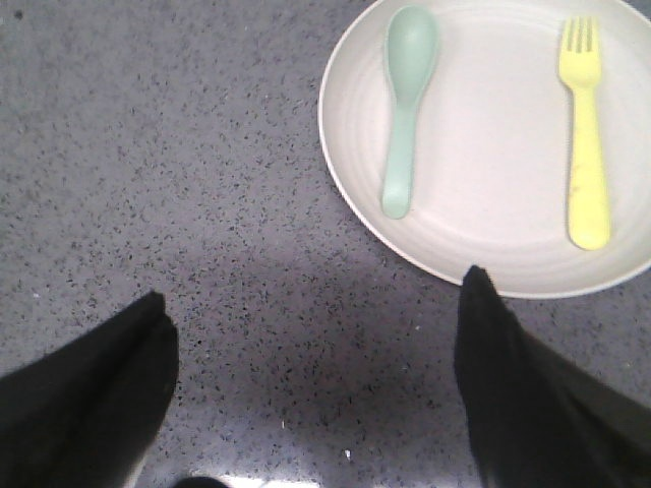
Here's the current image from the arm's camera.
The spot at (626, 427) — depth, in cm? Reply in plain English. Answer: I'd say 6.7 centimeters.
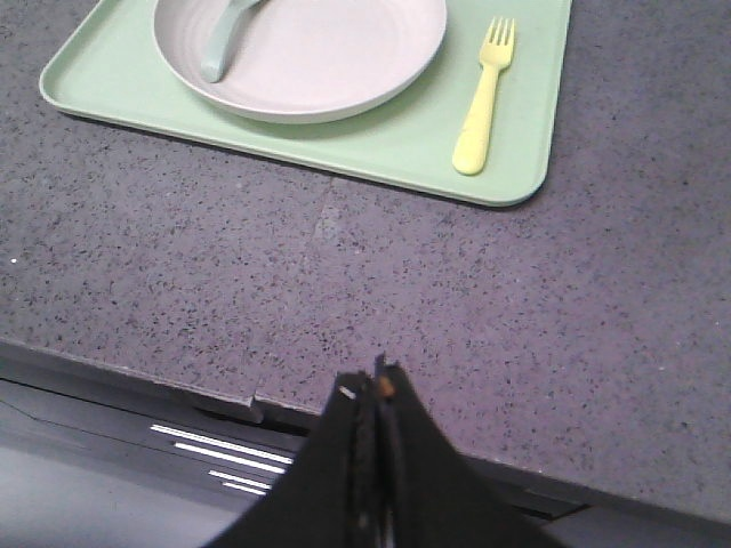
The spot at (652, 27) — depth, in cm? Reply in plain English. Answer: I'd say 46.6 centimeters.
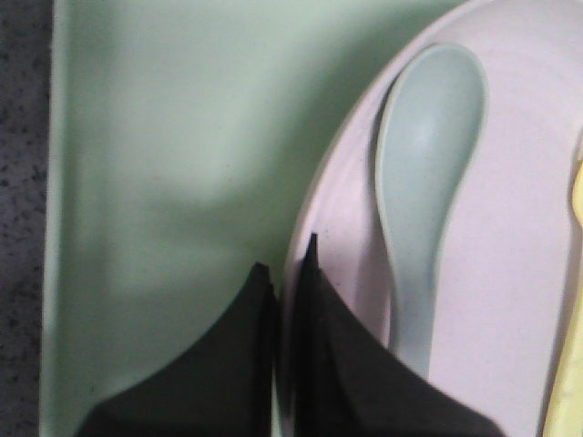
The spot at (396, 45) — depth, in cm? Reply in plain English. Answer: I'd say 18.9 centimeters.
